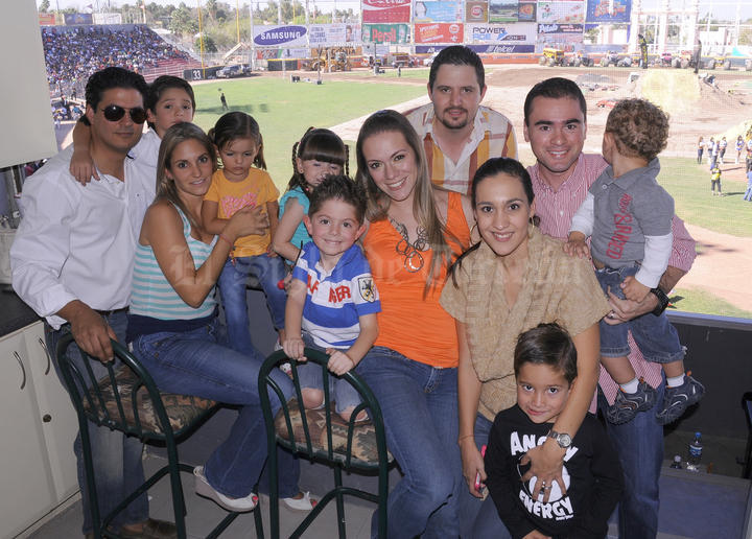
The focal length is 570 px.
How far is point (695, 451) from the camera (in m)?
2.812
